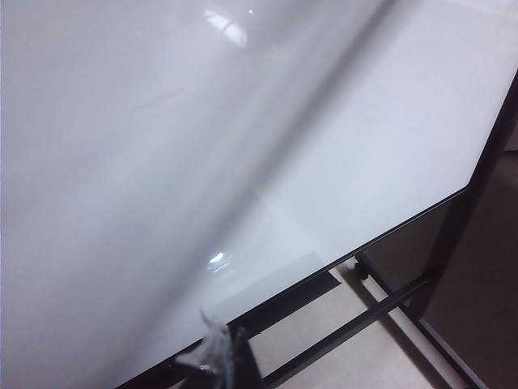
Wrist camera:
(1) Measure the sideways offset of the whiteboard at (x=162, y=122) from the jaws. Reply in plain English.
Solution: To be in line with the whiteboard at (x=162, y=122), the fingertips should slide 74 mm left.
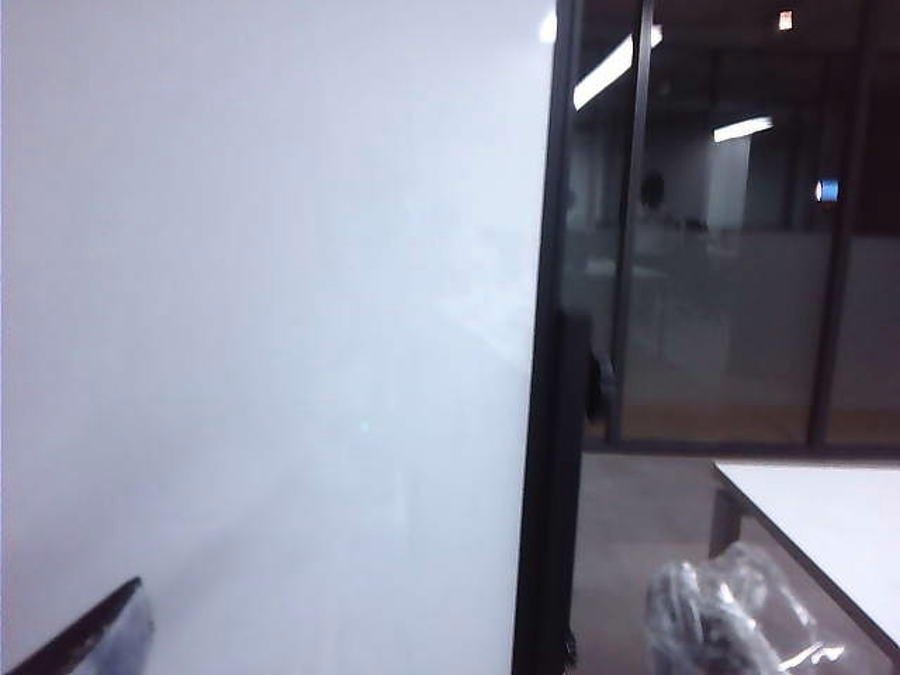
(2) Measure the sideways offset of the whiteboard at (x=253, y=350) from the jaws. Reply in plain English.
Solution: To be in line with the whiteboard at (x=253, y=350), the fingertips should slide 131 mm left.
